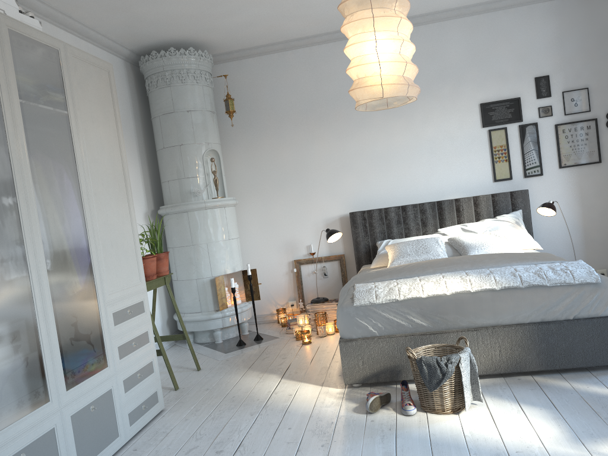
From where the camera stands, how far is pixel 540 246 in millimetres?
4598

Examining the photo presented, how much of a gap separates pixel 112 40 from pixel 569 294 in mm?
4085

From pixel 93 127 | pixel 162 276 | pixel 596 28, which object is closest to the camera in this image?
pixel 93 127

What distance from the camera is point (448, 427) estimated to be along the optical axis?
2.57 metres

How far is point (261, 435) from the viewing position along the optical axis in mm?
2755

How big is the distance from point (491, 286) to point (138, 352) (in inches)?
83.2

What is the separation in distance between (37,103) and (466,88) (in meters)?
3.74

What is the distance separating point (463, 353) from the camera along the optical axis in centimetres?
271

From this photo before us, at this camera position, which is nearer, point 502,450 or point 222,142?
point 502,450

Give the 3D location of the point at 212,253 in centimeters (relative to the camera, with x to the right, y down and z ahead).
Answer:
(-85, 15, 488)

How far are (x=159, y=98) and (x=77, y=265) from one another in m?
2.18

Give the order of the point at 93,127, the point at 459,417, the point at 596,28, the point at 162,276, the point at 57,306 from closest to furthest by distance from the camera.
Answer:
1. the point at 459,417
2. the point at 93,127
3. the point at 57,306
4. the point at 162,276
5. the point at 596,28

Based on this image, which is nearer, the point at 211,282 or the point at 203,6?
the point at 203,6

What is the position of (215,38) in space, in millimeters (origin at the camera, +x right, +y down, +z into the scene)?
(-827, -1851, 4902)

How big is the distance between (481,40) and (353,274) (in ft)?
8.45

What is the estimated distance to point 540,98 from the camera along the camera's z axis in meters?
4.96

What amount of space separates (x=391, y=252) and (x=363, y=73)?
2378 millimetres

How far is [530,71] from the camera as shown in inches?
195

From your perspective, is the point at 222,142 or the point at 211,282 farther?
the point at 222,142

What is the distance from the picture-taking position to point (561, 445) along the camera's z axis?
2252 mm

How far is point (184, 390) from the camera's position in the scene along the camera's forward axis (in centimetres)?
366

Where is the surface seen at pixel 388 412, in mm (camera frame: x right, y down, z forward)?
(455, 942, 2831)

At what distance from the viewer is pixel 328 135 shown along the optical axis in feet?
17.5
